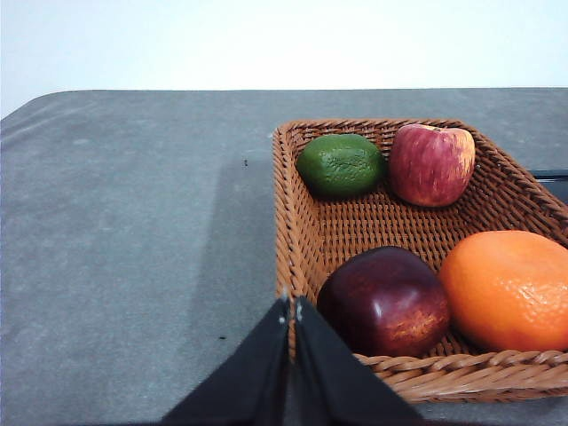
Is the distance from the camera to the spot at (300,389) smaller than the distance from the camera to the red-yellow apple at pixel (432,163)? yes
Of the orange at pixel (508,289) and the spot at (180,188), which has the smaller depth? orange at pixel (508,289)
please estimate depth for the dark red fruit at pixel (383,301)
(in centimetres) 19.8
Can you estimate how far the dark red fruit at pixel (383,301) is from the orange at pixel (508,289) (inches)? 2.6
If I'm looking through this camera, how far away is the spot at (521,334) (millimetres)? 201
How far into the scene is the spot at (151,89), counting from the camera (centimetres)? 70.2
